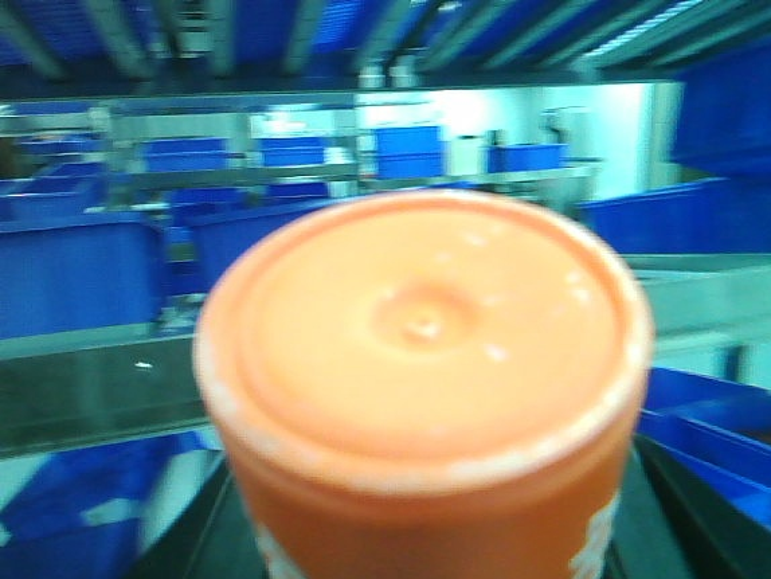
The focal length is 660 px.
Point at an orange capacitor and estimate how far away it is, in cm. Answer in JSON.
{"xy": [422, 403], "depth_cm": 6.9}
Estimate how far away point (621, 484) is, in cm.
9.4
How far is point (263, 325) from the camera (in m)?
0.078
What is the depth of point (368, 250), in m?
0.085
